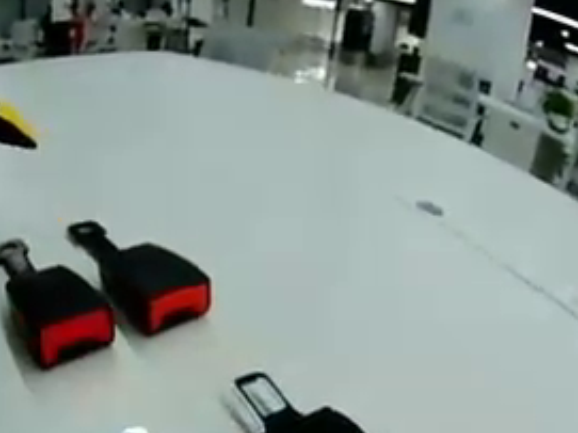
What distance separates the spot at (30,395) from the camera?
approximately 0.200 m
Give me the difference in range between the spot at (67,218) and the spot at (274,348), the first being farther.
approximately 0.102 m
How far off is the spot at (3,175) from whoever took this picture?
approximately 0.449 m
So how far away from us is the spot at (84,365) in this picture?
approximately 0.229 m
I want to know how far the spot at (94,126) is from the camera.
approximately 0.659 m
